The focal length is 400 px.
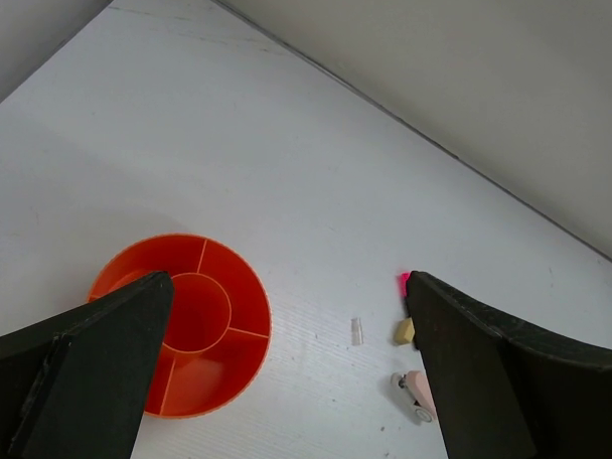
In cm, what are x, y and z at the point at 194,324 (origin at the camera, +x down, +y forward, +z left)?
(9.5, 38.9, 11.1)

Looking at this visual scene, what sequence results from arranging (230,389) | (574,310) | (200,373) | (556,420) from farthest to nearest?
1. (574,310)
2. (200,373)
3. (230,389)
4. (556,420)

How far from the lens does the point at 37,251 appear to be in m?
0.37

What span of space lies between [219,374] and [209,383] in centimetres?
1.2

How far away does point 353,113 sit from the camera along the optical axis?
651 millimetres

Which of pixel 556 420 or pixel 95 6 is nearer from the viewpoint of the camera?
pixel 556 420

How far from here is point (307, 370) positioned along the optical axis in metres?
0.44

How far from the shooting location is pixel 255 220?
19.20 inches

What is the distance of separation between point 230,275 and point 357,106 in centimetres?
42.0

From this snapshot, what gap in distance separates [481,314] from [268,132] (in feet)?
1.61

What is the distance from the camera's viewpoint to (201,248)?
0.35 meters

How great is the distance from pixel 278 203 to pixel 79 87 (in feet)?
0.89

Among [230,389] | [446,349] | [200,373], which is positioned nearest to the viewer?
[446,349]

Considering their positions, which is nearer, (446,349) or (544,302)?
(446,349)

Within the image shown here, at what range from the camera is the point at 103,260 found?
392mm

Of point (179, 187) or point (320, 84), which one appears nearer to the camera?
point (179, 187)

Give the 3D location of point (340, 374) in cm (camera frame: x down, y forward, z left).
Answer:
(17.0, 45.6, -4.1)

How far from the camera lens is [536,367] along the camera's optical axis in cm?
6.9

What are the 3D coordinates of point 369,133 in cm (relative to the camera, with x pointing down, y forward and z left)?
(-15.7, 64.8, -10.5)

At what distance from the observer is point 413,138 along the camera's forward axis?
0.69 meters

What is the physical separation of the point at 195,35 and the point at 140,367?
56.1 cm

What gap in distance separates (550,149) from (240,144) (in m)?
0.54

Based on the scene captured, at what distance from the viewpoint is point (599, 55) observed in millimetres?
538
